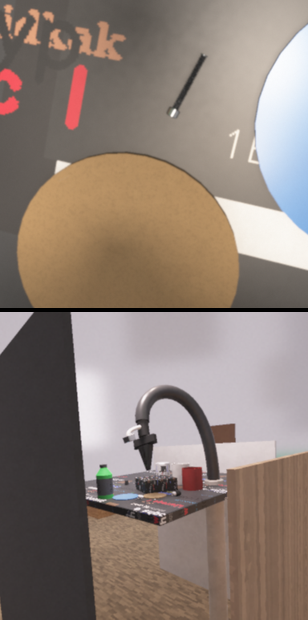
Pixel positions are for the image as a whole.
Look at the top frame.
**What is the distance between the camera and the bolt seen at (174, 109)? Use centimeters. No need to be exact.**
roughly 21 centimeters

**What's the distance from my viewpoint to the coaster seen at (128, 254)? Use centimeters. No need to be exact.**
roughly 23 centimeters

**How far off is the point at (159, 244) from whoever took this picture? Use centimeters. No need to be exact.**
roughly 22 centimeters

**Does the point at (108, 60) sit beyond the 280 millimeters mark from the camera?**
no

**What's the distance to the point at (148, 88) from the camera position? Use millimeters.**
roughly 216 millimeters

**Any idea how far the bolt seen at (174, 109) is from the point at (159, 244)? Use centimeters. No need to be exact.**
roughly 6 centimeters

